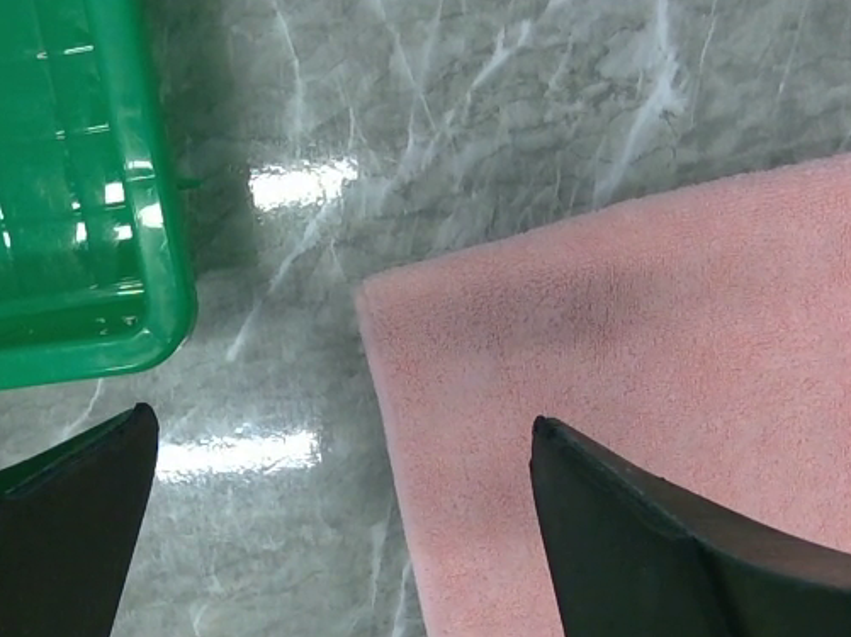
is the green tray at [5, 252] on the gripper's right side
No.
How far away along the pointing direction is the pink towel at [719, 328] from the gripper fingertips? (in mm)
Approximately 77 mm.
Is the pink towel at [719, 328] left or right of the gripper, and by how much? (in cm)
Around 13.1 cm to the right.
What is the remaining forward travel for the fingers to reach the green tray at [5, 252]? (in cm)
Around 9.2 cm to go.
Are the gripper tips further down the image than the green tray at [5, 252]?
Yes.
